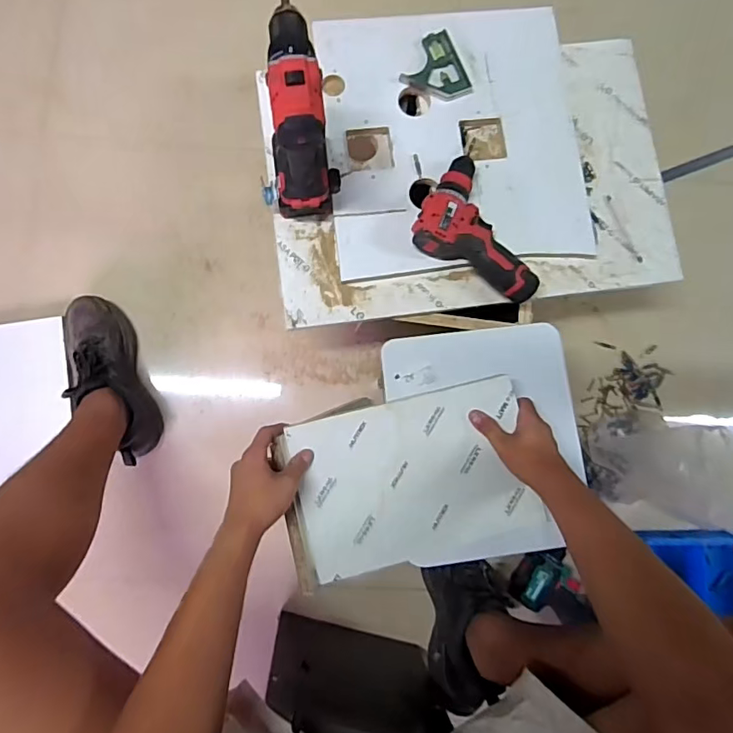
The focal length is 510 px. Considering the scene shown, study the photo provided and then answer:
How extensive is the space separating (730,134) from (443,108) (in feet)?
2.991

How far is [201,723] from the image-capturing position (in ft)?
1.388

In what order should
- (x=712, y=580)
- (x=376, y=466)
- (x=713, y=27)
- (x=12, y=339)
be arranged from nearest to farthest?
(x=376, y=466)
(x=12, y=339)
(x=712, y=580)
(x=713, y=27)

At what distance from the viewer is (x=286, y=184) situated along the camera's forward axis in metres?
0.661

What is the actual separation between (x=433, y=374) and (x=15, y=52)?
1.018 metres

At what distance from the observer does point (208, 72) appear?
960mm

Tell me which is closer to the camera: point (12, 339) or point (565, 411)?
point (565, 411)

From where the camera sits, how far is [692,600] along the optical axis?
0.430 meters

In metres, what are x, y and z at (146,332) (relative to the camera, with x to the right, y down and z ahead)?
(-0.399, -0.063, 0.902)

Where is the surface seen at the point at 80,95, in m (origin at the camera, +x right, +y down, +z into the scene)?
(-0.556, -0.528, 0.939)

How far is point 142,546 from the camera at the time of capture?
82.7 cm

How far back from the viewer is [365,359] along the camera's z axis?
94.0 cm

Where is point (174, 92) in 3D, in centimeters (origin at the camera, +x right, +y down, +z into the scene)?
(-38.1, -54.5, 96.5)

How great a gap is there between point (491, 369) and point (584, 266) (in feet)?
0.713

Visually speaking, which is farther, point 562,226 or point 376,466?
point 562,226

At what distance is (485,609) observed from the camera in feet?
2.516

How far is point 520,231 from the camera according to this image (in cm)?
75.3

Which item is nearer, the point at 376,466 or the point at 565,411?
the point at 376,466

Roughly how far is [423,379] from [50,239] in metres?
0.722

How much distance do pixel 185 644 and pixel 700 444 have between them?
0.725 meters

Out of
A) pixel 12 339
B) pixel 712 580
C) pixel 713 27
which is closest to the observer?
pixel 12 339

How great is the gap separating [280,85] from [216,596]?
50.2 centimetres

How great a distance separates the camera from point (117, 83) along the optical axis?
95.2 centimetres
